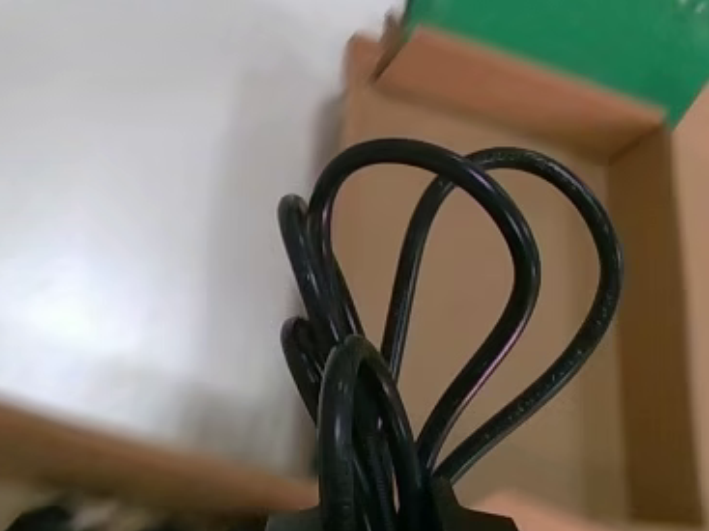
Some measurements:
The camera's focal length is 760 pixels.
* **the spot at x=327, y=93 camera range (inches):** 17.3
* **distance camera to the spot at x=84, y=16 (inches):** 15.7
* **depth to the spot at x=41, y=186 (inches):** 14.3
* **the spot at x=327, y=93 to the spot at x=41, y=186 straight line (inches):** 6.6
